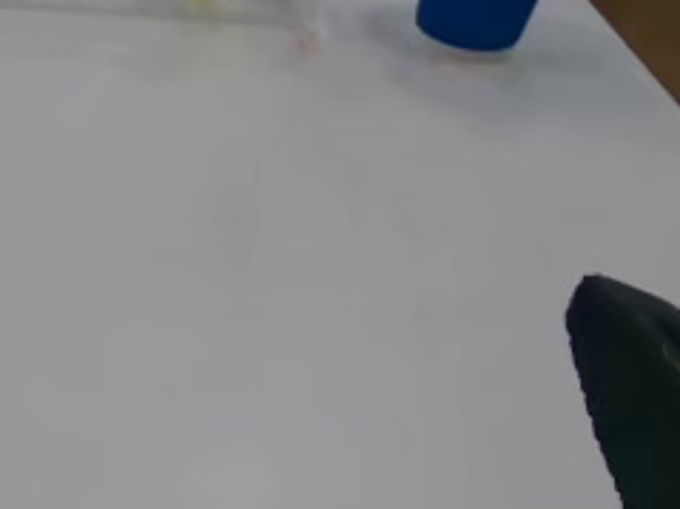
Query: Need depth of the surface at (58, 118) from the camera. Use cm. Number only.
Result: 42.6
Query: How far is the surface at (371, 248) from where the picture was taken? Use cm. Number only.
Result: 39.2
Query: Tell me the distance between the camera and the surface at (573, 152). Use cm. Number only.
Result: 48.6
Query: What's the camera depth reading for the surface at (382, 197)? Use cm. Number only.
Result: 42.3
